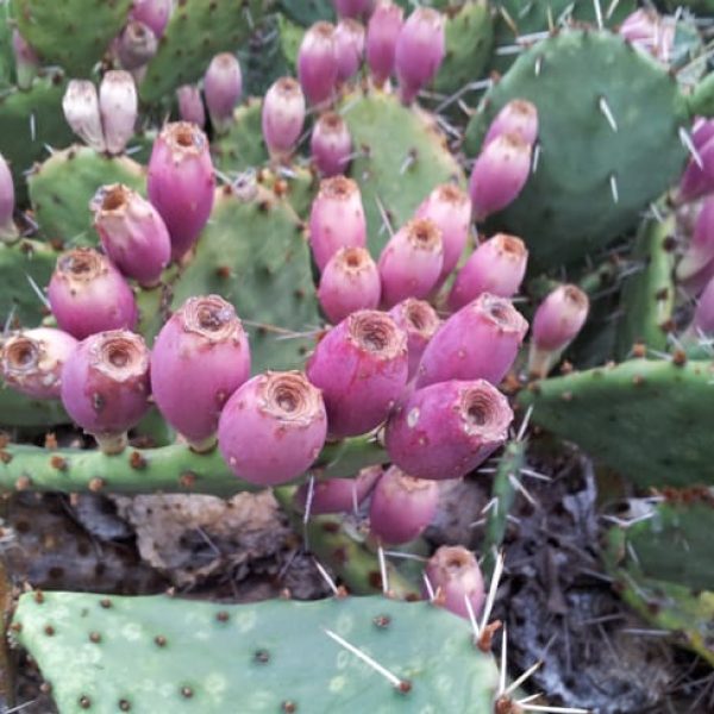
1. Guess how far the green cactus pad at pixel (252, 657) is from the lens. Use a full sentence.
From the viewpoint of this photo, the green cactus pad at pixel (252, 657) is 48.4 centimeters away.
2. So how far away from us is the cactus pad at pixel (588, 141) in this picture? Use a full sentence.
The cactus pad at pixel (588, 141) sits 68.0 centimeters from the camera.
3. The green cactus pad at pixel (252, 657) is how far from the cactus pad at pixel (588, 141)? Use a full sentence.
distance from the cactus pad at pixel (588, 141) to the green cactus pad at pixel (252, 657) is roughly 29.6 centimeters
